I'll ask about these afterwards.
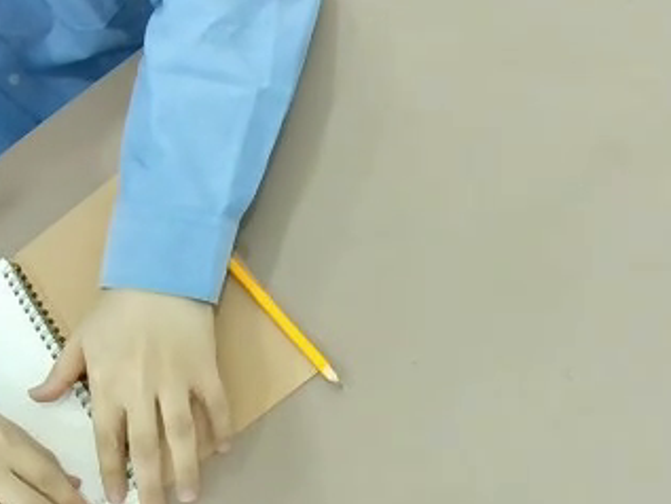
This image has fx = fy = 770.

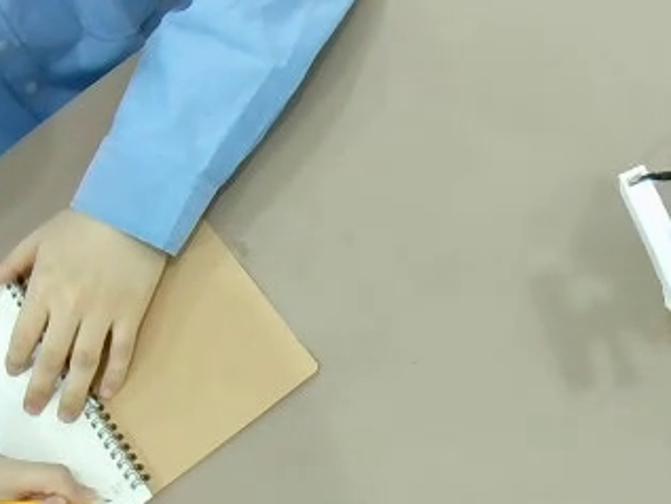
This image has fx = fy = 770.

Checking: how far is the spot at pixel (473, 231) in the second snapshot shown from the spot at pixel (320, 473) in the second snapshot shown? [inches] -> approx 7.4 inches
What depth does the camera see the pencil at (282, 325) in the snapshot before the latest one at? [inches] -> I'd estimate 19.5 inches.
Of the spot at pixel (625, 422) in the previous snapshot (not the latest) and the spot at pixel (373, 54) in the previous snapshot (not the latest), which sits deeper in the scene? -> The spot at pixel (373, 54) in the previous snapshot (not the latest) is further away.
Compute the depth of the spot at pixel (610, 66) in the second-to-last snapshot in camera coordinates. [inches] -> That's 21.1 inches.
